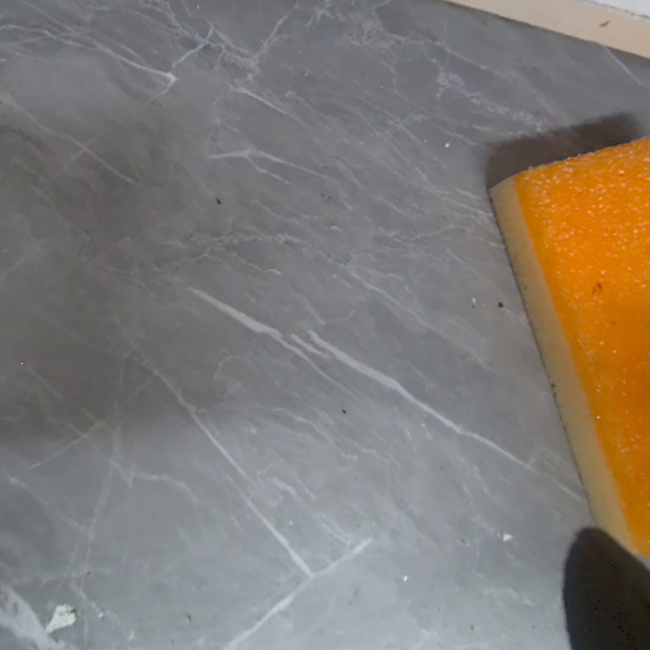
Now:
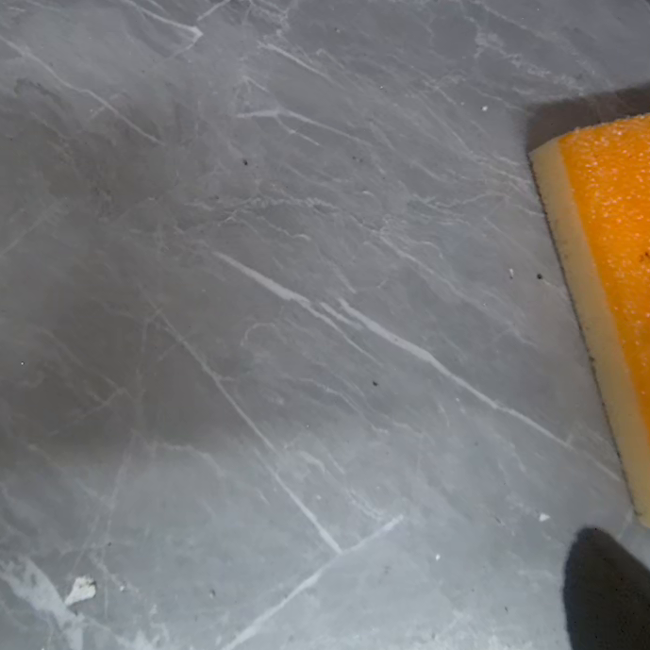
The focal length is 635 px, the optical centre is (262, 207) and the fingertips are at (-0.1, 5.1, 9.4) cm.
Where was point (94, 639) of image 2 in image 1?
out of view
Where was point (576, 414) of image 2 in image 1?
[537, 438]
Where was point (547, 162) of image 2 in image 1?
[505, 198]
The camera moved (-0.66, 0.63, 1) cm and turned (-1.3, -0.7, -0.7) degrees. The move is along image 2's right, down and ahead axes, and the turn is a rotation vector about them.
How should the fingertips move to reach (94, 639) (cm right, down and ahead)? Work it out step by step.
Match in image 1: out of view, so can't triangulate
Depth ~ 16.6 cm
Right of the camera ~ -4.4 cm
Down from the camera ~ 10.6 cm
From the fingertips = (right, down, depth) - fingertips = (-4.4, 10.6, 16.6) - (-0.1, 5.1, 9.4) = (-4.3, 5.5, 7.2) cm
Is that point where the fingertips would close? no
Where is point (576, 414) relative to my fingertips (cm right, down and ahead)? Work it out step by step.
Match in image 1: (537, 438)
Lens distortion: small
With the camera's turn undone = (537, 438) rotated by (1.3, 0.7, 0.7) degrees = (541, 426)
Parallax in x = 541 - 576 = -35 px
Pixels from centre = 541 - 262 = 279 px
Depth = (focal length * move right - pixels from centre * move ahead) / parallax = (635 * (-0.66) - 279 * 1) / (-35) = (-419.1 - 279) / (-35) = -698.1 / (-35) = 19.9 cm
Right of the camera ~ 9.9 cm
Down from the camera ~ 6.1 cm
From the fingertips = (right, down, depth) - fingertips = (9.9, 6.1, 19.9) - (-0.1, 5.1, 9.4) = (10.0, 1.0, 10.5) cm
Is that point where the fingertips would close? no
